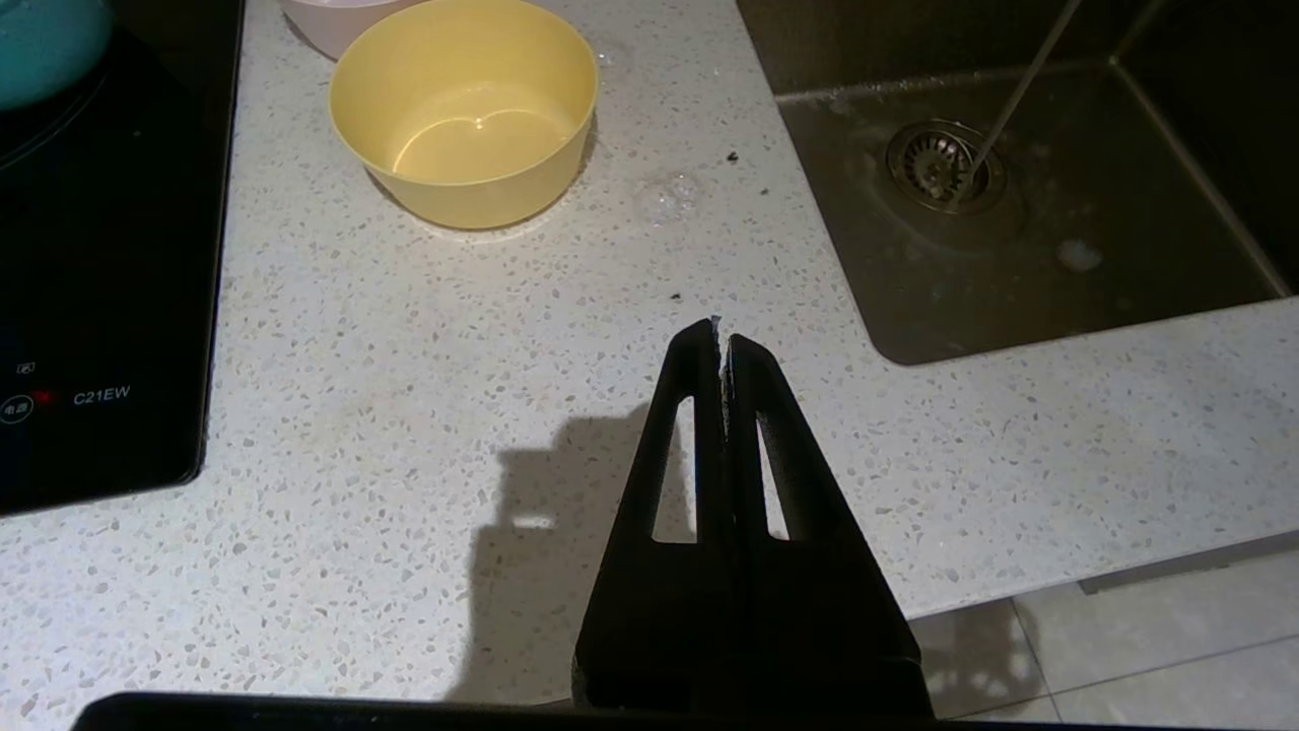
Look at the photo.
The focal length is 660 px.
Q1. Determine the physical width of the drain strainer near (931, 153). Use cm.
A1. From the image, the width of the drain strainer near (931, 153) is estimated at 11.4 cm.

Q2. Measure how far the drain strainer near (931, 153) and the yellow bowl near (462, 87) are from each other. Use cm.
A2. Straight-line distance, the drain strainer near (931, 153) to the yellow bowl near (462, 87): 48.0 cm.

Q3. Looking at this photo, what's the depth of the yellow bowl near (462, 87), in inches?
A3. The camera sees the yellow bowl near (462, 87) at a depth of 14.4 in.

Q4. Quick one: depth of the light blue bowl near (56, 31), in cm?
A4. The light blue bowl near (56, 31) appears at a camera distance of 33.0 cm.

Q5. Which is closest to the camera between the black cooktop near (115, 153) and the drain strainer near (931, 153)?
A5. Checking the black cooktop near (115, 153) against the drain strainer near (931, 153), the one with less depth is the black cooktop.

